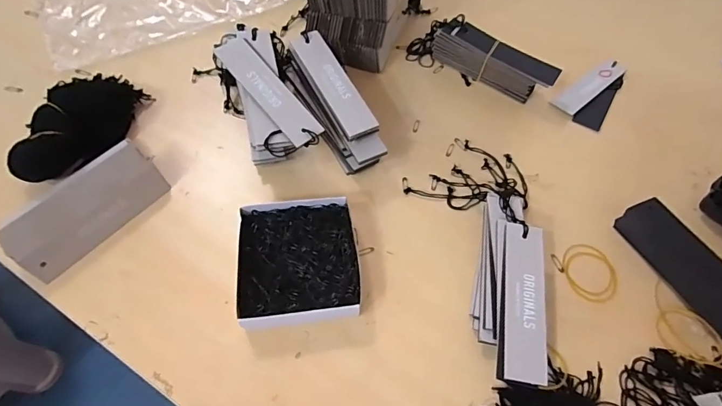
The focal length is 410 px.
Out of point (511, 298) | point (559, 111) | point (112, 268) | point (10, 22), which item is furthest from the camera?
point (10, 22)

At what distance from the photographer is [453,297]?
0.352 m

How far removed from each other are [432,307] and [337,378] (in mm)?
98

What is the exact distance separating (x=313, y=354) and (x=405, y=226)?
0.470 feet

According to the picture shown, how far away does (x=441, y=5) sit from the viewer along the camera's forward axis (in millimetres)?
570

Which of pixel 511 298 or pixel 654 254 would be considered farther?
pixel 654 254

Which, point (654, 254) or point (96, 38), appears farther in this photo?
point (96, 38)

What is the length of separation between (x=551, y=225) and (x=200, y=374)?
13.39 inches

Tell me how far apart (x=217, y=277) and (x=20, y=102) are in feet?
1.081

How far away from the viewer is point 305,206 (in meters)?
0.375

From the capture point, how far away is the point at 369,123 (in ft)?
1.249

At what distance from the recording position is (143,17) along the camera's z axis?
528 mm

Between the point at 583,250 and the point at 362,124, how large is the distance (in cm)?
23.9

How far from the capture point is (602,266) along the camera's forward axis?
369mm

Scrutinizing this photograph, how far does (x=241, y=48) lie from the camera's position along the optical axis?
389 millimetres

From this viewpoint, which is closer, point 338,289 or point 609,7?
point 338,289

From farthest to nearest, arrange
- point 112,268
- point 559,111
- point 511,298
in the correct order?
point 559,111 → point 112,268 → point 511,298

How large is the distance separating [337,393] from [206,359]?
107mm

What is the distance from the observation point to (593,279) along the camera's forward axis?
0.364 m

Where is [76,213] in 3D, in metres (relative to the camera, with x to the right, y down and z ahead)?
(-0.242, 0.009, 0.355)

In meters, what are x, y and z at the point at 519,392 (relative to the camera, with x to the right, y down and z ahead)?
(0.123, 0.147, 0.311)

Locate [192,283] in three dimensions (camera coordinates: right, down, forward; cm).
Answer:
(-14.4, 6.9, 35.5)

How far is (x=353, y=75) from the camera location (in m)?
0.492
